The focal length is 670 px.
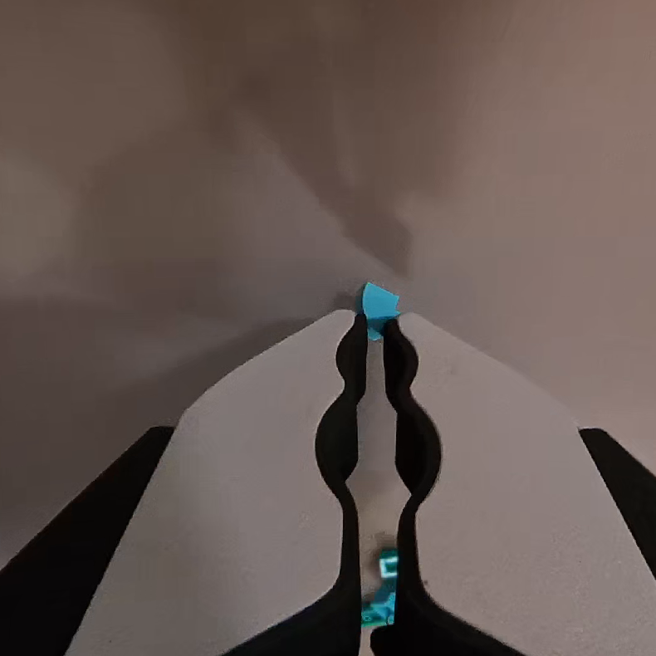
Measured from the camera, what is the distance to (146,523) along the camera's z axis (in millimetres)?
81

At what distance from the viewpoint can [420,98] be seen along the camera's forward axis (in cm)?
13.7

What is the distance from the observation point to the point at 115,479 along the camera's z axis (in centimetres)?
8.8

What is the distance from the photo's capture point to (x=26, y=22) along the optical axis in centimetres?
14.7

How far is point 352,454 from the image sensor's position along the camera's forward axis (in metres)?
0.106

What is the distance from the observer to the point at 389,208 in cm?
14.9

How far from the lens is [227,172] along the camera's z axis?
15.4cm

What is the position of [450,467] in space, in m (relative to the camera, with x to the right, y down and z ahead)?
(0.017, 0.019, 0.087)

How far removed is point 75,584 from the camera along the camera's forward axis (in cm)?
7.4

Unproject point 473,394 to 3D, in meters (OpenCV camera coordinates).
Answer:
(0.023, 0.011, 0.100)

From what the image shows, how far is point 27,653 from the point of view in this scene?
0.220 feet
